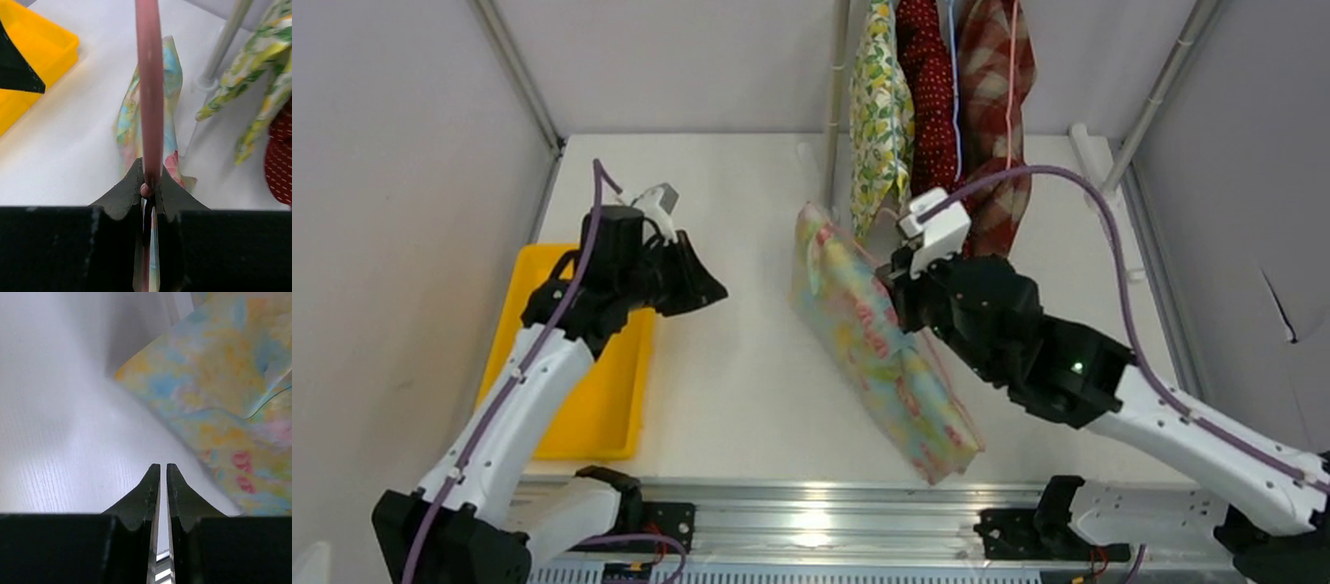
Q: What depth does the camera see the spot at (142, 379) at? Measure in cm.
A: 27.8 centimeters.
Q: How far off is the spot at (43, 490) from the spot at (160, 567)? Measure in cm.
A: 21.8 centimeters.
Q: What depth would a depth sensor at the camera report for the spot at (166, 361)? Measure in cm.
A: 24.3 centimeters.
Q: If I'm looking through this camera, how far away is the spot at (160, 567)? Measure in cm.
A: 39.5 centimeters.
